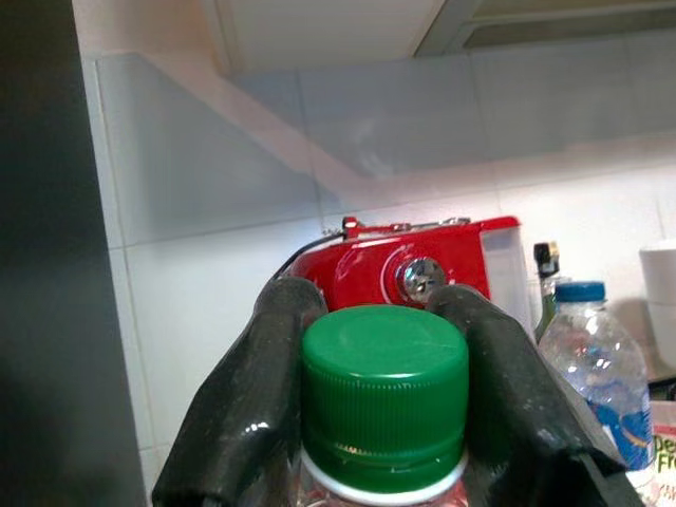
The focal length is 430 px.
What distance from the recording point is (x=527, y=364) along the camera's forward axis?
64 mm

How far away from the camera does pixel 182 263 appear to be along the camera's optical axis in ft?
2.047

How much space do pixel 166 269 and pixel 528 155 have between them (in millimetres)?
612

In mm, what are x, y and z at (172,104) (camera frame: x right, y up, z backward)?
(-251, 221, -635)

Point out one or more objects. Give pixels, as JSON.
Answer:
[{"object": "wall", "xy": [244, 211]}]

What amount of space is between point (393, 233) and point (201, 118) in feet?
1.215

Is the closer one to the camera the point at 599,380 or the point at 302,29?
the point at 599,380

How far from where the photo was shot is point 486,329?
0.072 metres

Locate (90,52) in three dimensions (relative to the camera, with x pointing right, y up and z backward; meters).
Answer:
(-0.369, 0.294, -0.626)

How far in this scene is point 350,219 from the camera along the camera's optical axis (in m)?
0.535

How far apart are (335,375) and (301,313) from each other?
0.017 metres

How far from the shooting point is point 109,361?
0.541 m

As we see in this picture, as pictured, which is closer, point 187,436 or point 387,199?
point 187,436

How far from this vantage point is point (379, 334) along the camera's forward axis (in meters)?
0.071

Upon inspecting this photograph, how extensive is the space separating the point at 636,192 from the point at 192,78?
77.4cm

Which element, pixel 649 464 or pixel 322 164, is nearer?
pixel 649 464

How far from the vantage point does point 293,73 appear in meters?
0.665

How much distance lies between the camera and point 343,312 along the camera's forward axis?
0.079 meters
